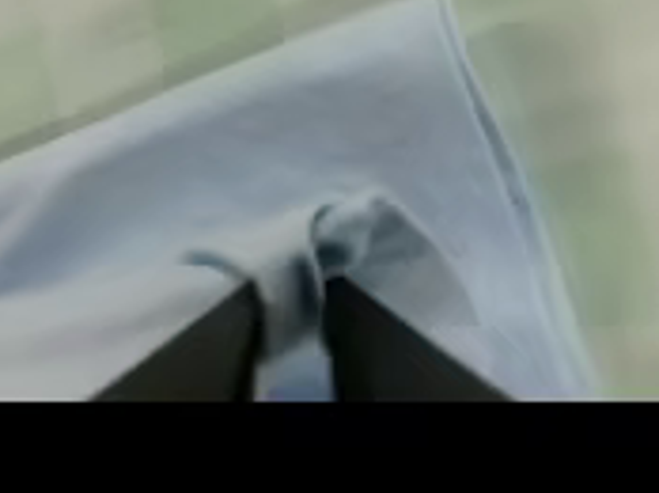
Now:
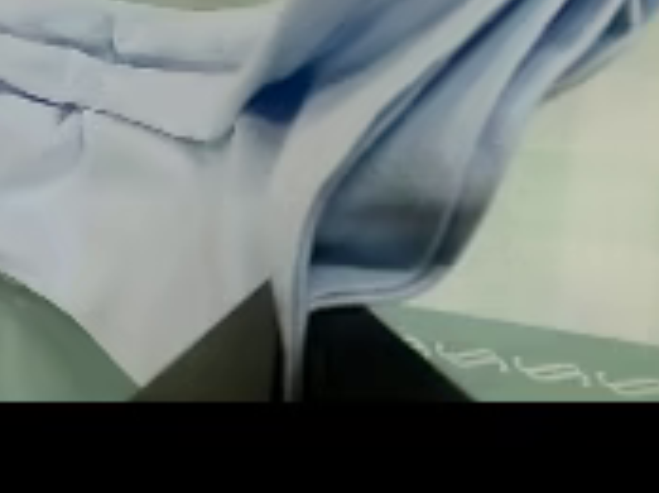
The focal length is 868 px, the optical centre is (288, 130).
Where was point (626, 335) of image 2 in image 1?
out of view
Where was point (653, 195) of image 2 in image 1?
out of view
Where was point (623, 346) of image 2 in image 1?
out of view
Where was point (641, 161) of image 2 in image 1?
out of view
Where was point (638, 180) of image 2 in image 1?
out of view
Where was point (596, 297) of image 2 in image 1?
out of view
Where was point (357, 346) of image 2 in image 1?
on the gripper
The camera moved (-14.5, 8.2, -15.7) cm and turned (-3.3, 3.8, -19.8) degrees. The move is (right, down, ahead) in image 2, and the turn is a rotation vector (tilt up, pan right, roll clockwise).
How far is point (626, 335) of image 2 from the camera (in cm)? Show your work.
Match in image 1: out of view, so can't triangulate
Depth ≈ 37.8 cm
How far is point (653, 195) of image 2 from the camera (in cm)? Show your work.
Match in image 1: out of view, so can't triangulate
Depth ≈ 38.0 cm
